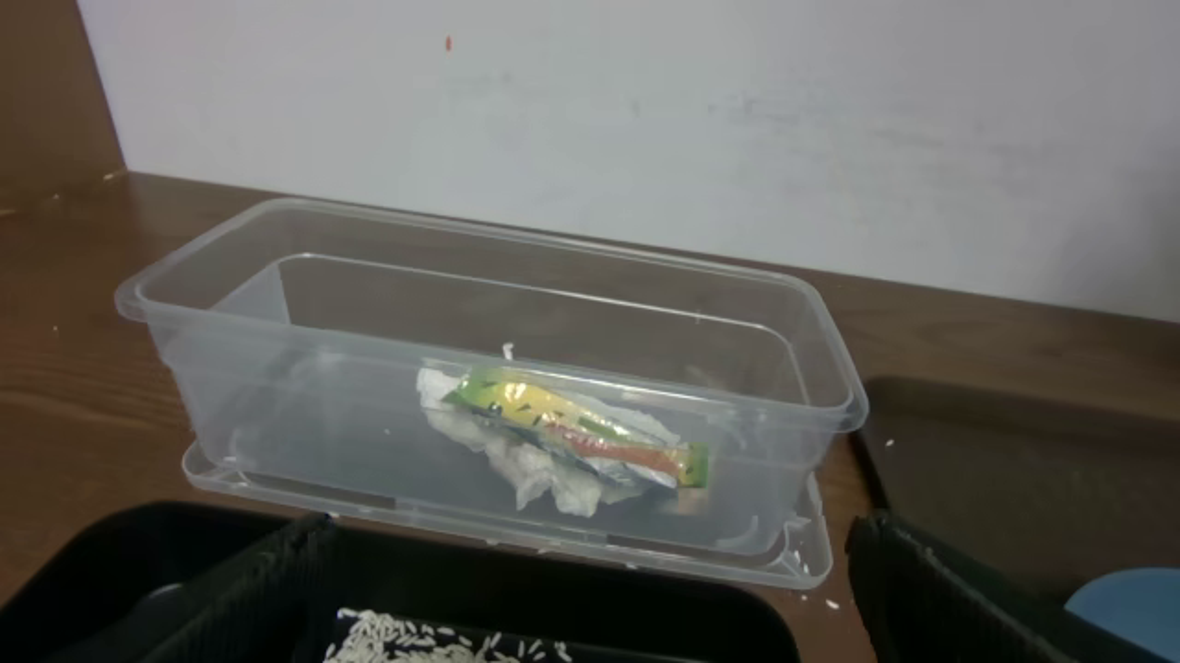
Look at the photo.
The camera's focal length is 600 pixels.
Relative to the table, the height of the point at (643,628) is 1.8 centimetres.
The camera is 25.1 centimetres above the table.
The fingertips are 17.1 centimetres off the table.
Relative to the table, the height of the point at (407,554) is 3.7 centimetres.
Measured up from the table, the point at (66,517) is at 0.0 centimetres.
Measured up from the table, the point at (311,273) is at 6.5 centimetres.
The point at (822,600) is 0.0 centimetres above the table.
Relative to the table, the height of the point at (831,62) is 19.2 centimetres.
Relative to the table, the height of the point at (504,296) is 6.1 centimetres.
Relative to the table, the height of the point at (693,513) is 2.9 centimetres.
